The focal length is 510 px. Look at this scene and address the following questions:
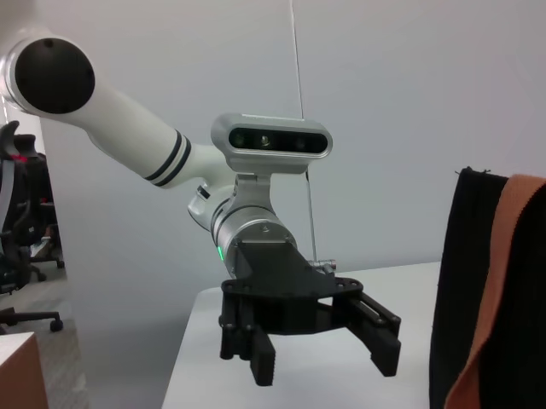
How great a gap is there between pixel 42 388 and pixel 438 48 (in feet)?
3.815

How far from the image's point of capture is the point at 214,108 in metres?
0.797

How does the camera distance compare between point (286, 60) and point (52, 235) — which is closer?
point (286, 60)

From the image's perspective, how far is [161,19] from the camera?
0.771 metres

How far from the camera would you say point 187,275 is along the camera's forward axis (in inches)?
33.12

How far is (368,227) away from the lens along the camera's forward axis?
0.843 m

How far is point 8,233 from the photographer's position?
241.2cm

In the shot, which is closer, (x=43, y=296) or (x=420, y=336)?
(x=420, y=336)

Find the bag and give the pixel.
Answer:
(464, 282)

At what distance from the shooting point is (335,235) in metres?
0.843

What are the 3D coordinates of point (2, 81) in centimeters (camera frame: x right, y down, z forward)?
(-21.5, -9.7, 40.5)

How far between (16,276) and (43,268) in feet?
3.709

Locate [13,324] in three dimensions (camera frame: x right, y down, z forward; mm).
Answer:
(-1299, 581, 2553)

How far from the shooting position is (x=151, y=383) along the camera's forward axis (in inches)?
34.30

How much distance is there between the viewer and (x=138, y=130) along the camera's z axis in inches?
18.43

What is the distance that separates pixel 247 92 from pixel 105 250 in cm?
33.8

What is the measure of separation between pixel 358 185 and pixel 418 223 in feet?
0.388

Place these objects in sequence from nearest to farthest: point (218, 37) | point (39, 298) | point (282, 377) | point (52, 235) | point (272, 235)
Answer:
point (272, 235) < point (282, 377) < point (218, 37) < point (39, 298) < point (52, 235)
